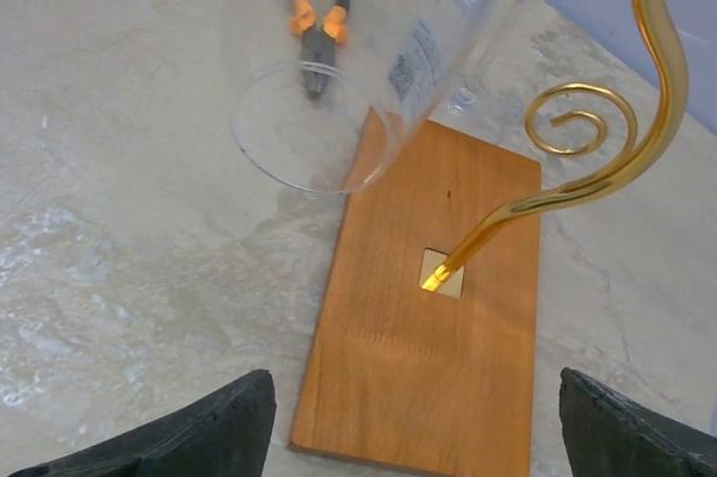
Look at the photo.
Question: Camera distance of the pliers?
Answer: 0.339 meters.

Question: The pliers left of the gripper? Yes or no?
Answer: Yes.

